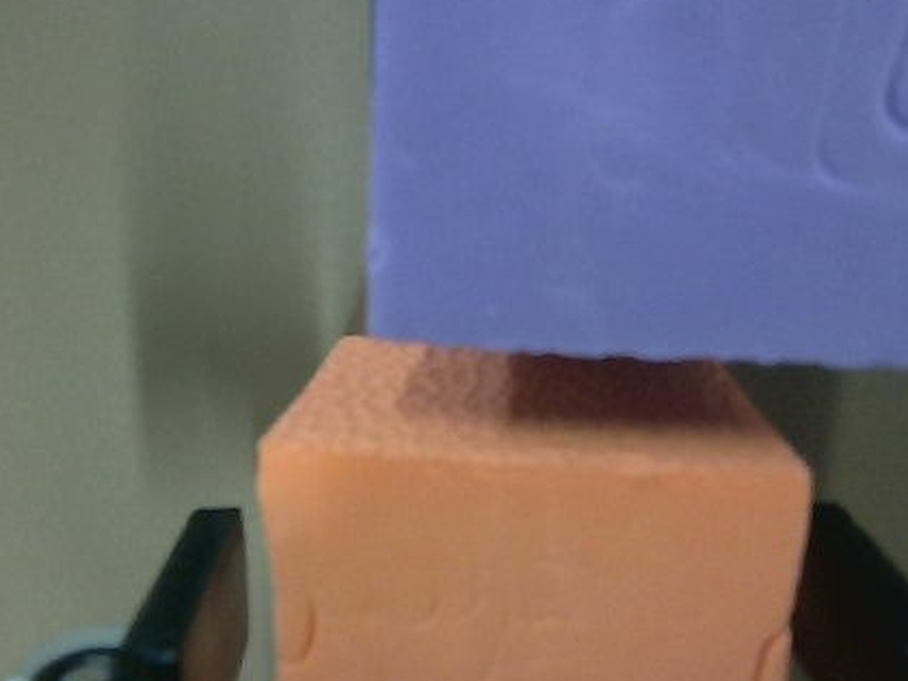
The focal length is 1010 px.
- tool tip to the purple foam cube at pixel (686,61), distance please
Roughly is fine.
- roughly 9 centimetres
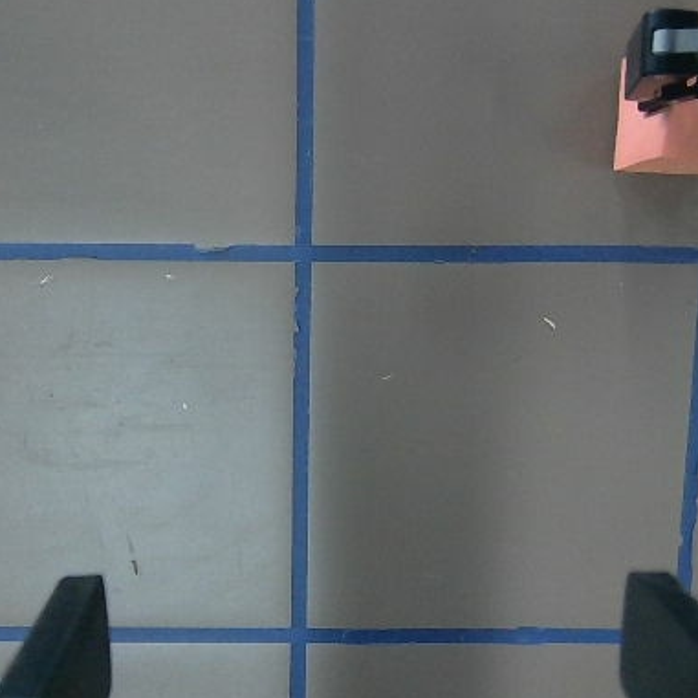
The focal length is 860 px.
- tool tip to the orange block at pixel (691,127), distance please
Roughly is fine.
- roughly 37 centimetres
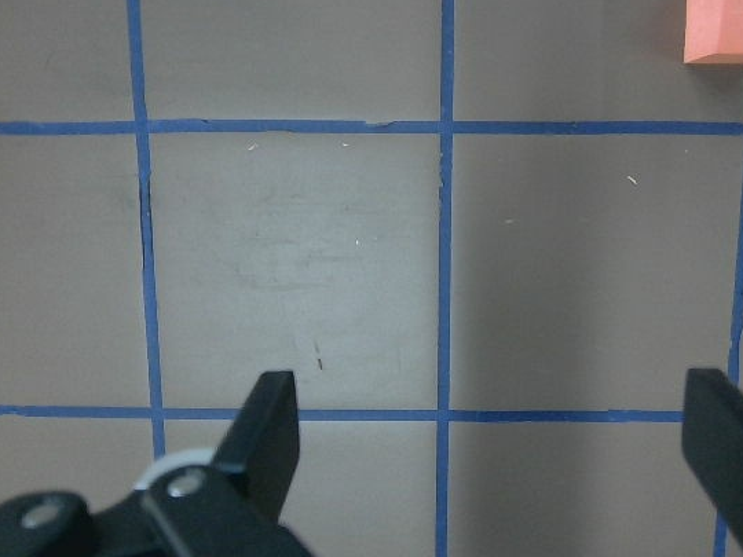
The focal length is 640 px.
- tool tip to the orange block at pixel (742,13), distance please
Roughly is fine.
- roughly 38 centimetres
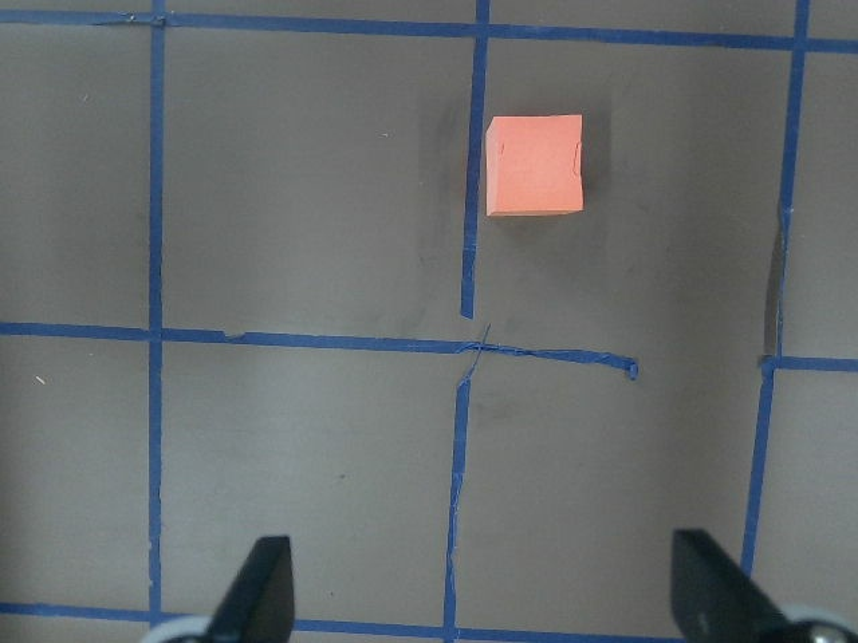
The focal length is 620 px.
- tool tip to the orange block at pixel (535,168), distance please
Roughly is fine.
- roughly 31 centimetres
